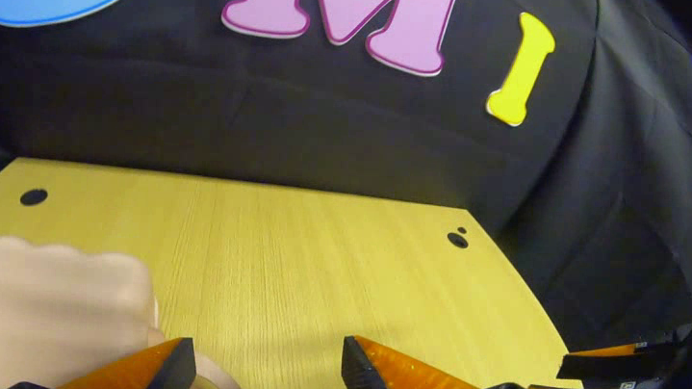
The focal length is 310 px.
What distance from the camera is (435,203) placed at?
30.08 inches

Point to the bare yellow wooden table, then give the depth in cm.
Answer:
(310, 257), 47.8 cm

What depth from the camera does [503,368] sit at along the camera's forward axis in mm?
380

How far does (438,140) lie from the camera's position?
2.004 feet

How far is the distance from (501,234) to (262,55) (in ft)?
3.135

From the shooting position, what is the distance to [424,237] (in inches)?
25.53

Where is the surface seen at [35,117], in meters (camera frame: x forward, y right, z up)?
(0.329, -0.540, 0.173)

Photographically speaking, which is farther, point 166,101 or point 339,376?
point 166,101

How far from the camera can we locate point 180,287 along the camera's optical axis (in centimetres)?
33.5

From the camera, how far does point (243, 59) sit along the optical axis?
0.400m

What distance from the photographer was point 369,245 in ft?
1.837

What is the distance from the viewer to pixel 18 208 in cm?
29.9

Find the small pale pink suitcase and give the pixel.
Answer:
(26, 324)

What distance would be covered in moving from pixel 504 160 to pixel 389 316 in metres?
0.537

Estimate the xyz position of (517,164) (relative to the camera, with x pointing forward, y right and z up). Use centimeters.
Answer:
(74.0, 46.7, 9.4)

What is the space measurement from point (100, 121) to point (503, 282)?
872 millimetres

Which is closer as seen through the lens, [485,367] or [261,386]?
[261,386]

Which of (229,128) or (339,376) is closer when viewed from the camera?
(339,376)

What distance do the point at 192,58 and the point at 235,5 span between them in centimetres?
11.1
